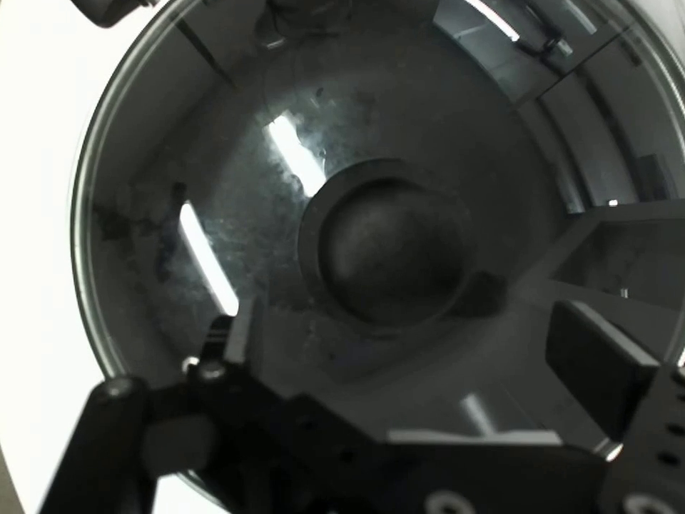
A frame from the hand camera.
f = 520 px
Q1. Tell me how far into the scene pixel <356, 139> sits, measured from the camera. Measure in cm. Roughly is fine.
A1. 28

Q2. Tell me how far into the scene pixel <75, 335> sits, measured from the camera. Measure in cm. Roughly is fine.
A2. 32

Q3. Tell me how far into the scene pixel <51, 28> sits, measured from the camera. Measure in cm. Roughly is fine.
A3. 30

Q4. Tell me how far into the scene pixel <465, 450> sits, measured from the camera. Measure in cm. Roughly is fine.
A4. 10

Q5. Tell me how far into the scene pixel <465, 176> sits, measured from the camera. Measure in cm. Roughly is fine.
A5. 28

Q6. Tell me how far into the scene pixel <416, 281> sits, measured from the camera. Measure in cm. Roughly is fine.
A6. 28

